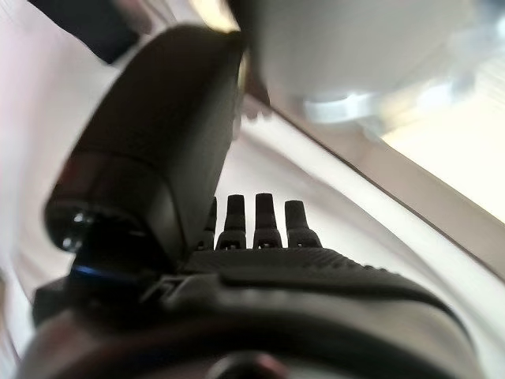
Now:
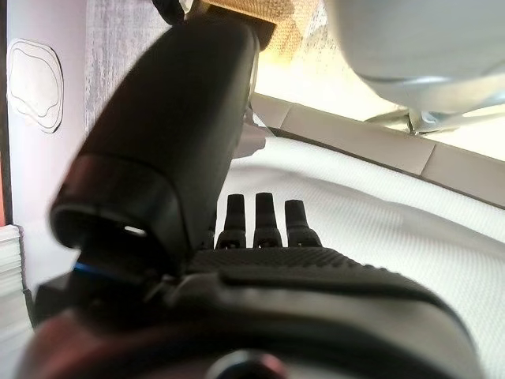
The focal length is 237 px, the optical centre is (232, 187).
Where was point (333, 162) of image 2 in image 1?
[282, 137]
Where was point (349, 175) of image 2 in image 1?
[293, 152]
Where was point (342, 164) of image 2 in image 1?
[289, 141]
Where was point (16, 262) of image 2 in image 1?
out of view
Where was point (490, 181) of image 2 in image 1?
[410, 183]
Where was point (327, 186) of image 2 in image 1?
[267, 156]
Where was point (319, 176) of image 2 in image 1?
[265, 146]
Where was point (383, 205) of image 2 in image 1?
[309, 182]
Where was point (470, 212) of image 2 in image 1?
[382, 204]
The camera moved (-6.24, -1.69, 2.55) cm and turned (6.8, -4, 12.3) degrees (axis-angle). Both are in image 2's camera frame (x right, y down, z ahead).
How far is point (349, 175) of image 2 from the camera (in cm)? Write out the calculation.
Same point in image 1: (293, 152)
Lens distortion: small
Corrected for the turn = (293, 152) rotated by (-6.8, 4, -12.3) degrees = (304, 166)
Disparity in x = 304 - 349 = -45 px
Pixels from centre = 304 - 232 = 72 px
Depth = (focal length · move right - pixels from centre · move ahead) / disparity = (237 · (-6.24) - 72 · 2.55) / (-45) = (-1478.88 - 183.6) / (-45) = -1662.48 / (-45) = 36.9 cm
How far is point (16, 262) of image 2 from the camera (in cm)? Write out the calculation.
Same point in image 1: out of view, so can't triangulate
Depth ≈ 250.9 cm
